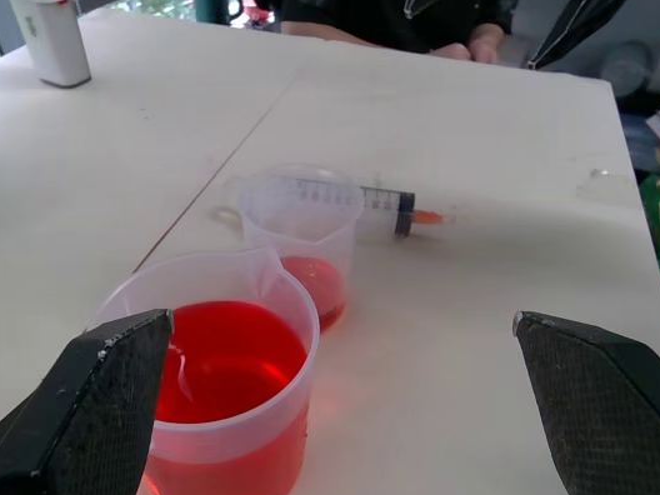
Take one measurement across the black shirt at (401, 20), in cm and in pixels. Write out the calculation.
Actual size ≈ 43.4 cm
Opposite edges: (283, 20), (510, 20)
Apparent size = 510 − 283 = 227 px
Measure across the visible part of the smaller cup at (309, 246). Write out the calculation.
Actual size ≈ 6.8 cm
Opposite edges: (244, 234), (352, 255)
Apparent size = √((352 − 244)² + (255 − 234)²) = 110 px
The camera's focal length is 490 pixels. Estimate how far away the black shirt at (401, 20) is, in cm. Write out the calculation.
Depth = focal length × actual size / apparent size = 490 × 43.4 / 227 = 93.7 cm
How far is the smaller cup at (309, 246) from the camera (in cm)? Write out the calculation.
Depth = focal length × actual size / apparent size = 490 × 6.8 / 110 = 30.3 cm
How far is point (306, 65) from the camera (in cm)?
63.4
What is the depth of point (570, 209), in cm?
43.3
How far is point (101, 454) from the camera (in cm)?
6.8
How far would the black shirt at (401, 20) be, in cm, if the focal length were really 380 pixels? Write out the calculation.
Depth = focal length × actual size / apparent size = 380 × 43.4 / 227 = 72.7 cm
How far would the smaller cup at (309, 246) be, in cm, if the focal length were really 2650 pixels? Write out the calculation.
Depth = focal length × actual size / apparent size = 2650 × 6.8 / 110 = 163.8 cm
